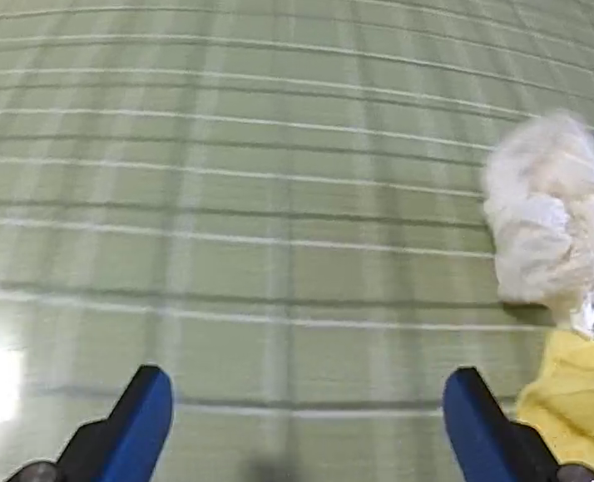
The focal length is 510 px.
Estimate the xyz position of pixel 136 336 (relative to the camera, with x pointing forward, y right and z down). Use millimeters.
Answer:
(168, -56, 33)

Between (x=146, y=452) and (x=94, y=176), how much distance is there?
0.14 metres

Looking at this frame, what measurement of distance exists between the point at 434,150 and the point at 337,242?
3.04 inches

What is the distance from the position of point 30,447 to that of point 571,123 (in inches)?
9.86

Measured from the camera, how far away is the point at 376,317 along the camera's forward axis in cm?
18.3

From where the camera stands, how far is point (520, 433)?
85mm

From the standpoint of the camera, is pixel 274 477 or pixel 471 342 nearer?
pixel 274 477

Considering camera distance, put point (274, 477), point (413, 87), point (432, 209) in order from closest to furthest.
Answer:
1. point (274, 477)
2. point (432, 209)
3. point (413, 87)

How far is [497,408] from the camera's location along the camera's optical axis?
0.09m

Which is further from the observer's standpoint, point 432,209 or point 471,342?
point 432,209

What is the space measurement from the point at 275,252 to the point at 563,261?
111 mm

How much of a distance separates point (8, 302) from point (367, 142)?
17.1 cm

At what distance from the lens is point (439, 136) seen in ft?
0.80

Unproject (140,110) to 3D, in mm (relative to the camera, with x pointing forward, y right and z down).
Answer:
(230, -75, -63)

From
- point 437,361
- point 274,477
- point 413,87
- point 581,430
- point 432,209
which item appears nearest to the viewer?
point 581,430

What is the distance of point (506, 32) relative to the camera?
32.0 centimetres

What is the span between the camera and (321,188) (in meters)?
0.21

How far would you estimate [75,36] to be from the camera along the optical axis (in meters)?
0.26

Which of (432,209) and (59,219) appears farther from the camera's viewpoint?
(432,209)

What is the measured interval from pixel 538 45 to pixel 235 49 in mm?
218

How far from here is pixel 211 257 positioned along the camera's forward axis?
190 mm

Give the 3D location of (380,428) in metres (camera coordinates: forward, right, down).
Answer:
(0.160, 0.028, 0.063)

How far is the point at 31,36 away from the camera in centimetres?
25.7
